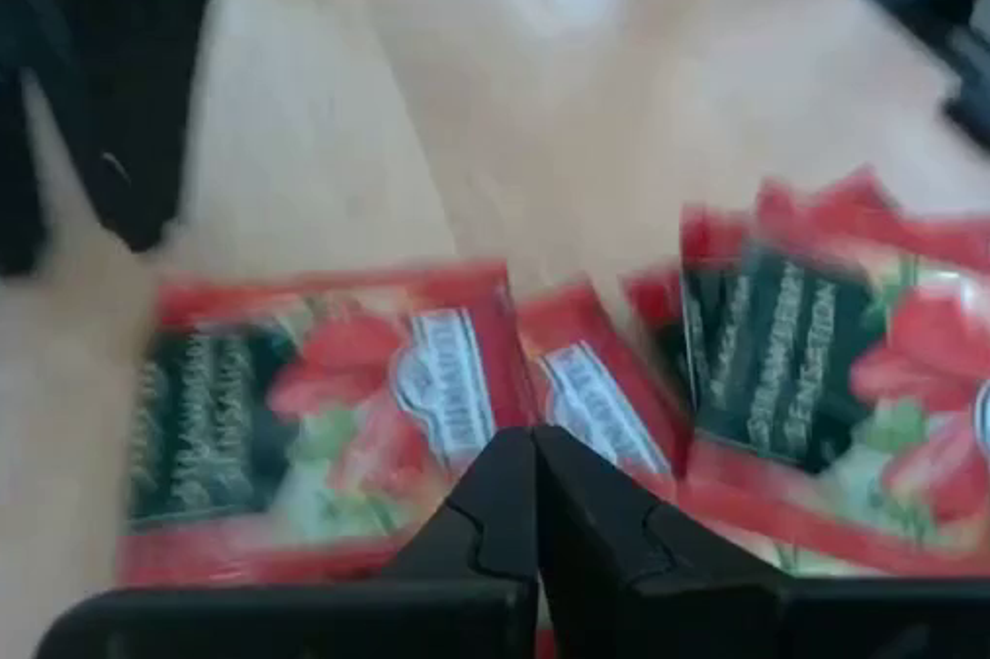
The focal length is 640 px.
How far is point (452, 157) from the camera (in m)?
0.179
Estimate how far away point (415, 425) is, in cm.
12.9
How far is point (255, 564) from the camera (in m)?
0.116
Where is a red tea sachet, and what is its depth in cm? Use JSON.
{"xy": [335, 384], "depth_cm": 13.5}
